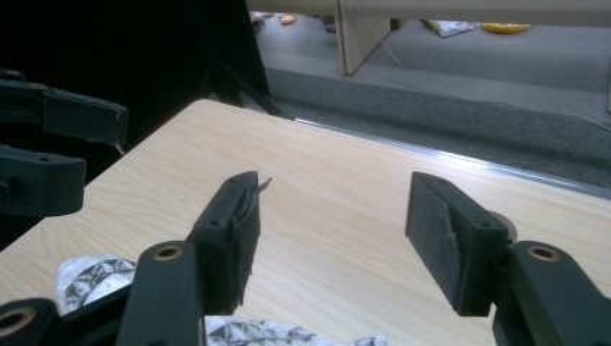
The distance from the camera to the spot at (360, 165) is 42.1 cm.
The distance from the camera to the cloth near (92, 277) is 13.3 cm.
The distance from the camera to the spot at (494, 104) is 138.2 cm.
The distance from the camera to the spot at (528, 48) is 163.5 cm.
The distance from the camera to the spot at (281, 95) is 177.3 cm.
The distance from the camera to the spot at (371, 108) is 153.3 cm.
